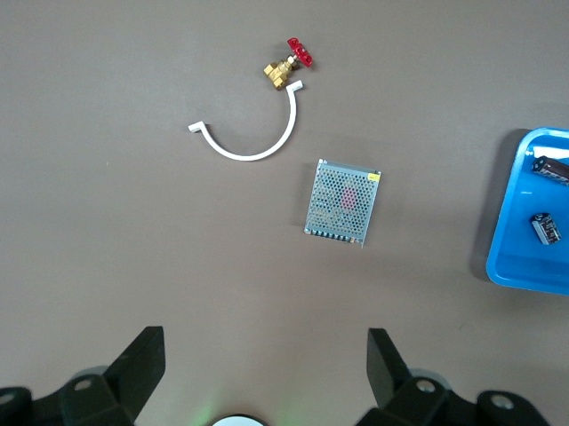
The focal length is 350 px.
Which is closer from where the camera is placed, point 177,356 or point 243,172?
point 243,172

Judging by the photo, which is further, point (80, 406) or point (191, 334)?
point (191, 334)

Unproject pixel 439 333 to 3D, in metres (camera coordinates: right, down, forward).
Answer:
(0.282, 0.216, 0.634)

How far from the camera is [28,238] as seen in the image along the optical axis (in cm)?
63.9

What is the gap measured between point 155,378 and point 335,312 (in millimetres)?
528

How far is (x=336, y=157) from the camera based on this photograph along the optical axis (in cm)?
58.2

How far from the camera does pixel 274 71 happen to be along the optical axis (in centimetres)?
53.9

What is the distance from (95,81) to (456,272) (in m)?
0.71

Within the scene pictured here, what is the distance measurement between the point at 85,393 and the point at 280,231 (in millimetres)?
514

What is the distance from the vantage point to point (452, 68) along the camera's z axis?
0.55 meters

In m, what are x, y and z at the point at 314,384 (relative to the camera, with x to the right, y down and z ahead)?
(0.052, 0.328, 0.668)

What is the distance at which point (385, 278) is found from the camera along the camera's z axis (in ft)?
2.03

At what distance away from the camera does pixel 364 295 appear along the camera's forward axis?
0.63m

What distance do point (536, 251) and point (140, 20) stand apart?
2.541 ft

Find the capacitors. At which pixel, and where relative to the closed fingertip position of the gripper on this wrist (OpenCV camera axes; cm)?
(547,226), offset (44.2, -4.6, 40.3)

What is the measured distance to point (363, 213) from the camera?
0.56 metres

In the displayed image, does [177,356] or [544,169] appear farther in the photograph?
[177,356]

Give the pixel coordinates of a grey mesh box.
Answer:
[344, 201]

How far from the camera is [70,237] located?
2.083 ft
